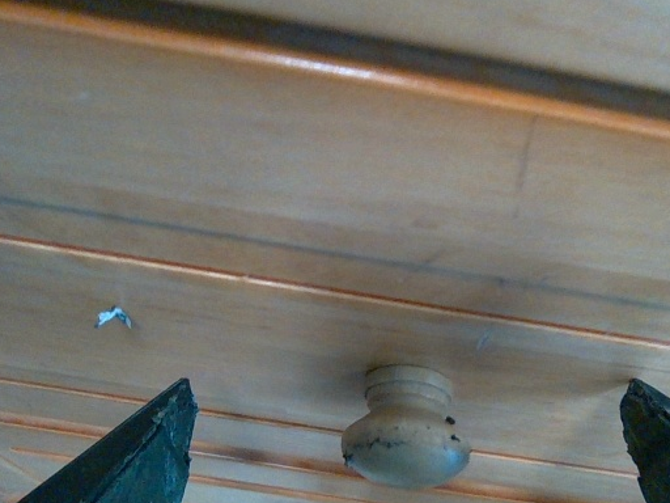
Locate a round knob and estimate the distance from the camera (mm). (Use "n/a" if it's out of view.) x=407, y=428, 90 millimeters
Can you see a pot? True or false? false
